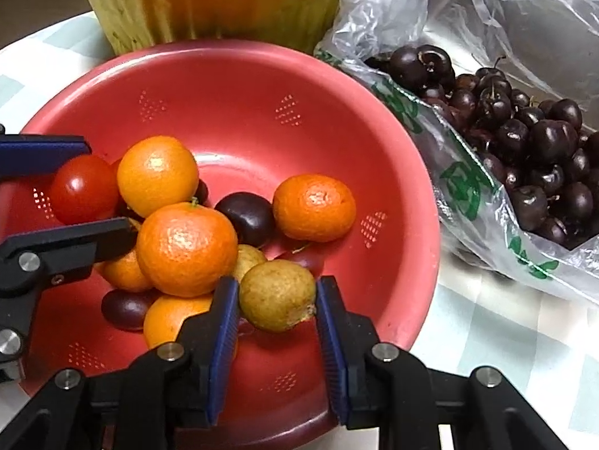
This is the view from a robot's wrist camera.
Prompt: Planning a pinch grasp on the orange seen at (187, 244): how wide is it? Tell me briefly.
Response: Edge to edge, the orange seen at (187, 244) spans 3.8 cm.

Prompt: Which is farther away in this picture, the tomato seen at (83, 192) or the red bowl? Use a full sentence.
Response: Of the tomato seen at (83, 192) and the red bowl, the more remote from the camera is the red bowl.

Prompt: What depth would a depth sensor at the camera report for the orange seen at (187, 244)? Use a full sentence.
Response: Judging by eye, the orange seen at (187, 244) is 11.6 cm from the camera.

